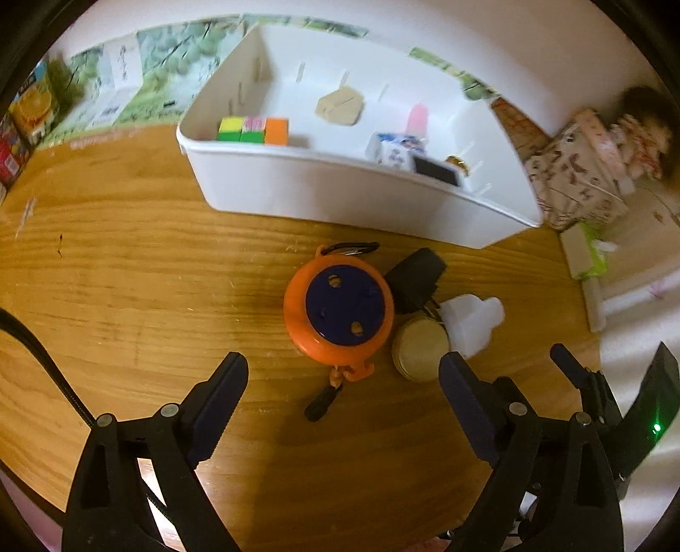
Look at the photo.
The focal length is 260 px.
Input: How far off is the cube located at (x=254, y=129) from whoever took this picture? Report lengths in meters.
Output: ~0.163 m
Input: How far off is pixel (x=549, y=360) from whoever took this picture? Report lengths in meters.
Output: ~0.267 m
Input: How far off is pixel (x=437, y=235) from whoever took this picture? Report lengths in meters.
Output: ~0.235 m
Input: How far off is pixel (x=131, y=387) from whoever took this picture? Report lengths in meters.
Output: ~0.137 m
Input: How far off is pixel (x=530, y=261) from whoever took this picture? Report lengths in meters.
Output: ~0.307 m
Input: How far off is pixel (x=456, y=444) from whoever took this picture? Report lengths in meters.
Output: ~0.196 m
